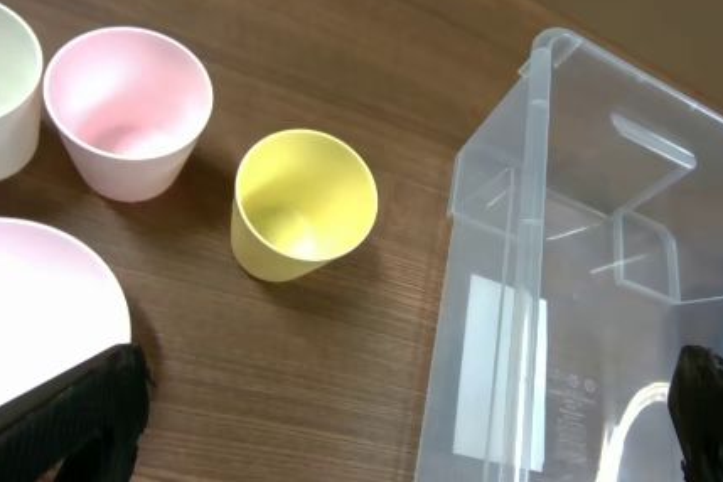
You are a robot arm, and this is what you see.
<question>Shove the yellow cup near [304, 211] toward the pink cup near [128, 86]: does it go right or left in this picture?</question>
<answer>left</answer>
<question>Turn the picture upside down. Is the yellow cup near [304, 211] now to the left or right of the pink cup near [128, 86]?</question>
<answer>left</answer>
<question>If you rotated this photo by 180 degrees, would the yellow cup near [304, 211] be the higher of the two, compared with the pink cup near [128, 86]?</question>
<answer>yes</answer>
